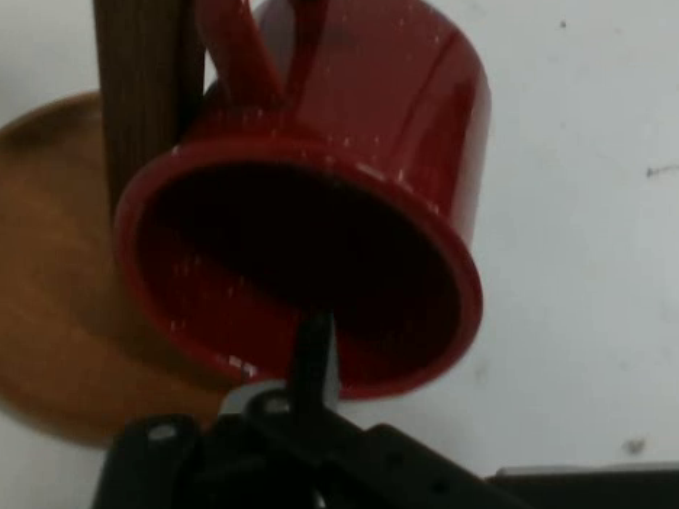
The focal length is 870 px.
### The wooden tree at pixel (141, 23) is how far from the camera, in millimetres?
Around 215 millimetres

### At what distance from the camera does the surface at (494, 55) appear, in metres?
Around 0.429 metres

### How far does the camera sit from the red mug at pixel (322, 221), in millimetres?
Around 288 millimetres

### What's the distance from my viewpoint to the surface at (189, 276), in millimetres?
Around 258 millimetres

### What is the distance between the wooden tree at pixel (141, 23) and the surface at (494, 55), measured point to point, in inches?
Around 9.9 inches

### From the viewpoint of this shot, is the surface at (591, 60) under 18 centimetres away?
No

